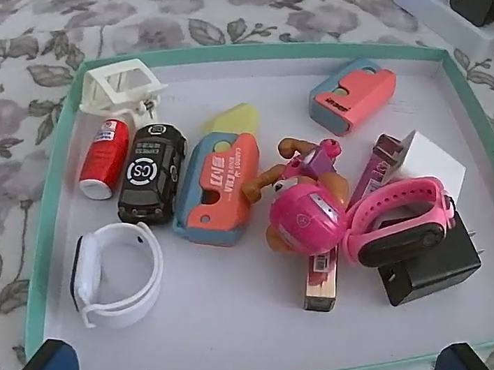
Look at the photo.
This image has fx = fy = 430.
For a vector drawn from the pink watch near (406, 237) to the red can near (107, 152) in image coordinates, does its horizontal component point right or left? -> Left
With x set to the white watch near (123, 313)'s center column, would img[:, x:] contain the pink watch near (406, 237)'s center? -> Yes
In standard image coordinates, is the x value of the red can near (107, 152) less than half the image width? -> Yes
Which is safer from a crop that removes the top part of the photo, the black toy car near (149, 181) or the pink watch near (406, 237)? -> The pink watch
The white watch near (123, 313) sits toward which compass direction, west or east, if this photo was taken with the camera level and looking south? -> East
